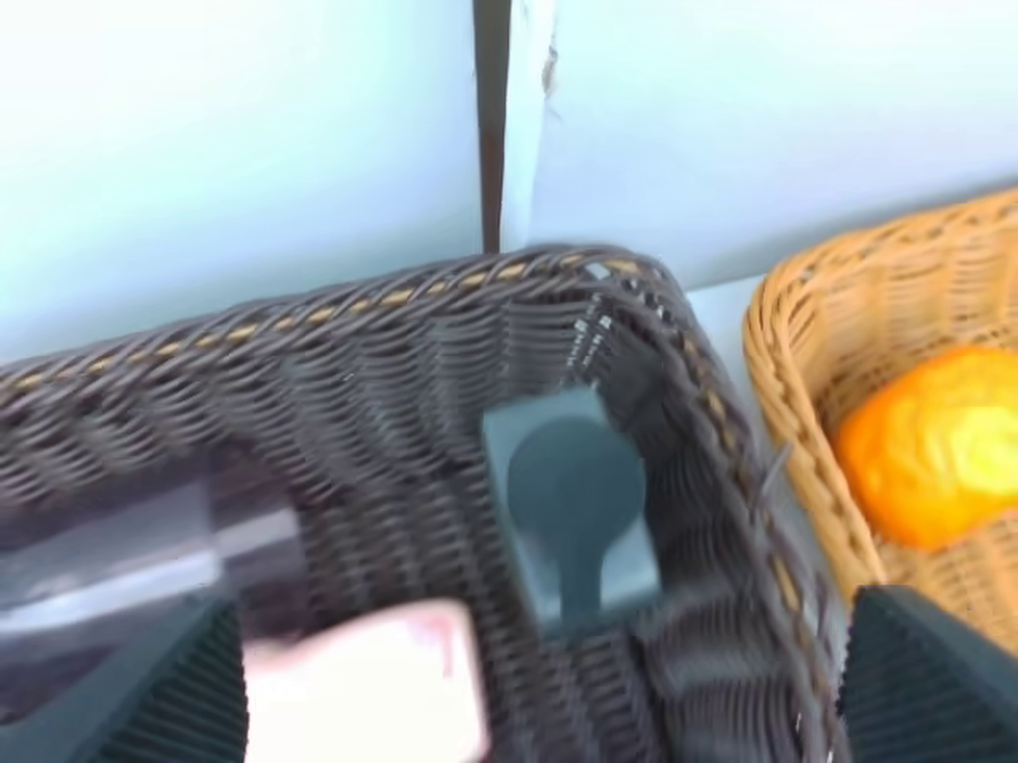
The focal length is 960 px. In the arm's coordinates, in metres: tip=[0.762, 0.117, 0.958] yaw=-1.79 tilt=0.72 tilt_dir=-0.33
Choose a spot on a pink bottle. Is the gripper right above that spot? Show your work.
Pink bottle: pixel (376, 682)
Going straight down, the gripper lands at: (472, 668)
Error right in the picture ≈ -0.029 m
Error up in the picture ≈ -0.003 m
Picture right, in the arm's axes = (cos(yaw), sin(yaw)) = (cos(-1.79), sin(-1.79)) = (-0.217, -0.976)
Picture up, in the arm's axes = (-sin(yaw), cos(yaw)) = (0.976, -0.217)
Move = error right × picture right + error up × picture up = -0.029 × (-0.217, -0.976) + (-0.003) × (0.976, -0.217) = (0.003, 0.029) m
New position = tip + move = (0.762, 0.117) + (0.003, 0.029) = (0.765, 0.146) m
Distance to move = √(0.003² + 0.029²) = 0.029 m
Lined up (within 0.02 m)? 0.029 ≥ 0.02, so no
